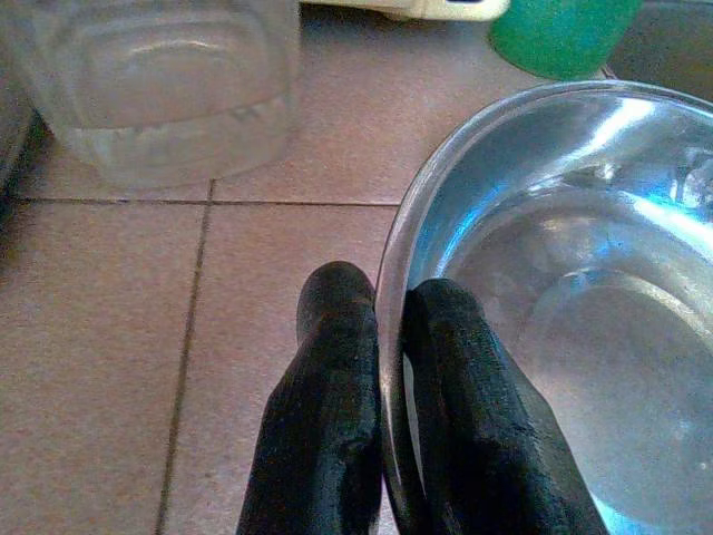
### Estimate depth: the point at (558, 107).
approximately 12.4 cm

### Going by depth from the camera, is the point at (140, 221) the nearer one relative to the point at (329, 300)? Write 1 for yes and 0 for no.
0

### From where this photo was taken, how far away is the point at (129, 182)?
approximately 15.7 cm

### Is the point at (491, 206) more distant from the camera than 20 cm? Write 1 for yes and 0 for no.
0

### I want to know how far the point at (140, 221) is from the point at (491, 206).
approximately 11.7 cm

